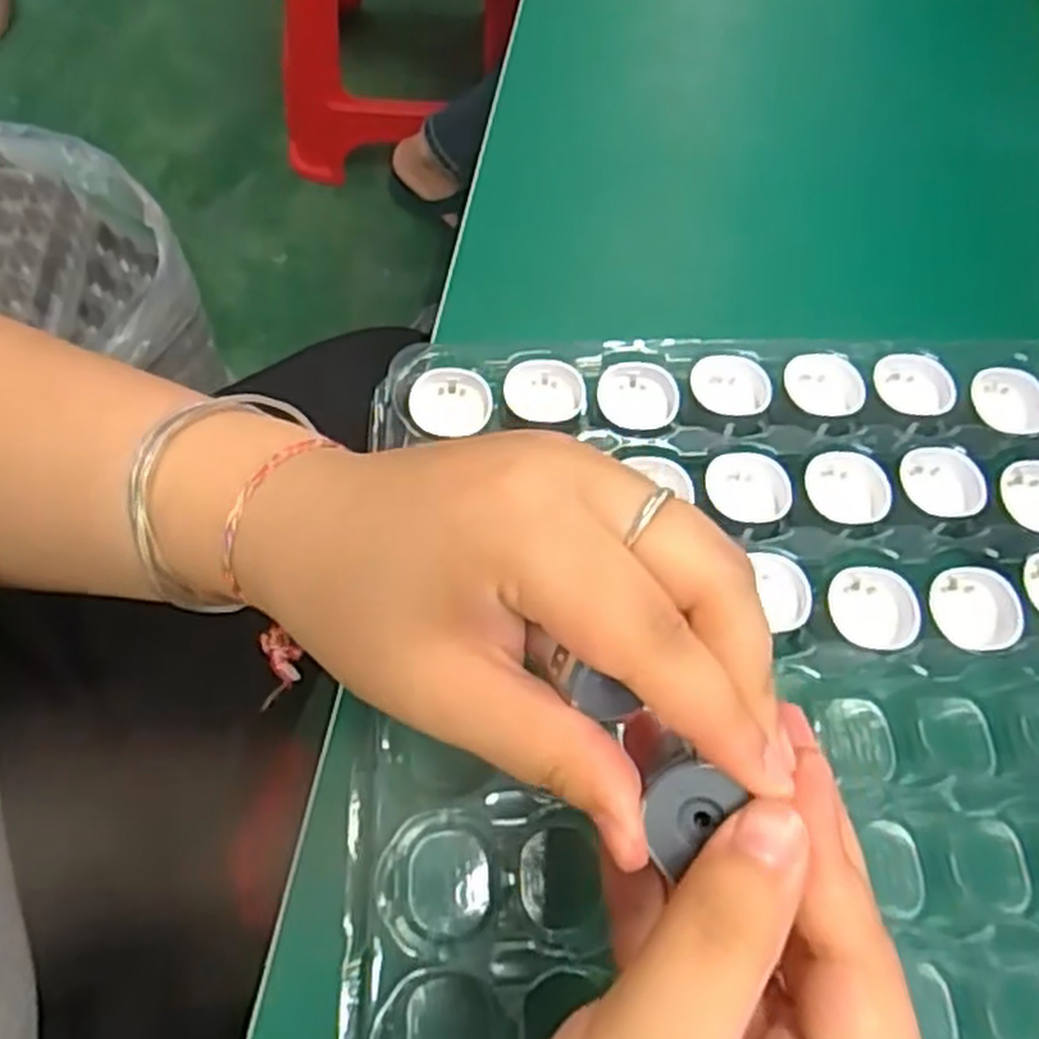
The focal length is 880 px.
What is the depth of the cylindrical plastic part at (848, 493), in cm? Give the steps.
Opposite edges: (805, 489), (891, 489)
True span ≈ 3.2 cm
Span in pixels = 891 - 805 = 86 px
Depth = focal length · true span / span in pixels = 880 · 3.2 / 86 = 32.7 cm
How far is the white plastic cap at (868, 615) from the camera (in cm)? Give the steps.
Opposite edges: (828, 608), (921, 609)
True span ≈ 3.2 cm
Span in pixels = √((921 - 828)² + (609 - 608)²) = 93 px
Depth = focal length · true span / span in pixels = 880 · 3.2 / 93 = 30.3 cm
